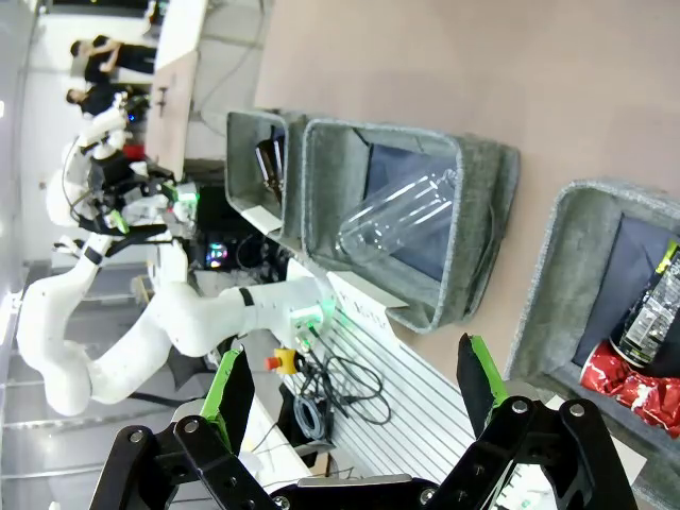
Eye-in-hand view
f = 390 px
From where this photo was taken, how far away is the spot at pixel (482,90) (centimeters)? 37.3 centimeters
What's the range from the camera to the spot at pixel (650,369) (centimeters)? 21.8 centimeters
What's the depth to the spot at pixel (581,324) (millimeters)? 289 millimeters
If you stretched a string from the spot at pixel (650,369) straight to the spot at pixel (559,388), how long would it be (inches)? 3.7 inches
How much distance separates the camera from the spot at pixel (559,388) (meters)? 0.297 meters
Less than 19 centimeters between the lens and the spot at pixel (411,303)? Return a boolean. false
